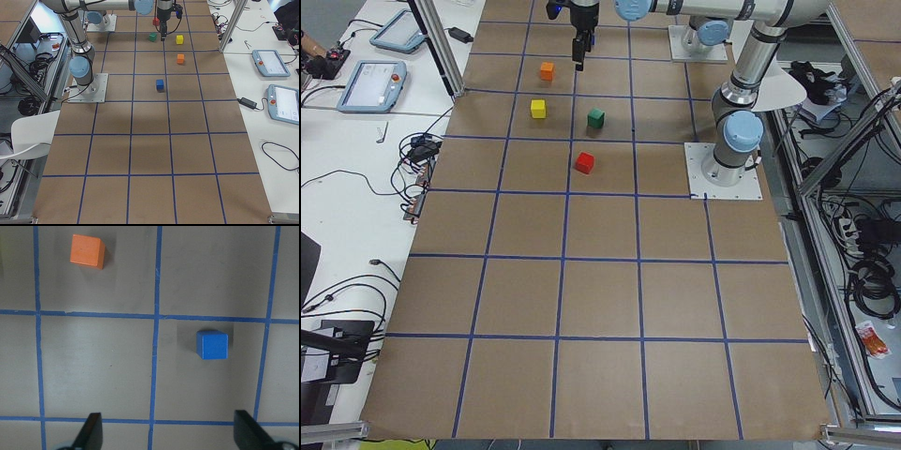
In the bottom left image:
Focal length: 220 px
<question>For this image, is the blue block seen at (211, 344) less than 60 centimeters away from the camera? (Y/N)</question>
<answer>Y</answer>
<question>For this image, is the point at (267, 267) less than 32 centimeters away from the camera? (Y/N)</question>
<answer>N</answer>
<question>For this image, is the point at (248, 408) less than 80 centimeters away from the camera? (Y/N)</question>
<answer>Y</answer>
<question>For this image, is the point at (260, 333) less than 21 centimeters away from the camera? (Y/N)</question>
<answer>N</answer>
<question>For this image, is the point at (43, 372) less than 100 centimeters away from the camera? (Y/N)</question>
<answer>Y</answer>
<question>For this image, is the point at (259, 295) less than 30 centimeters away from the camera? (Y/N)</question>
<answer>N</answer>
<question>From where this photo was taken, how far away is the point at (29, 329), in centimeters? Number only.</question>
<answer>45.0</answer>
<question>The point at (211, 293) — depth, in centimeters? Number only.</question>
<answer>44.6</answer>
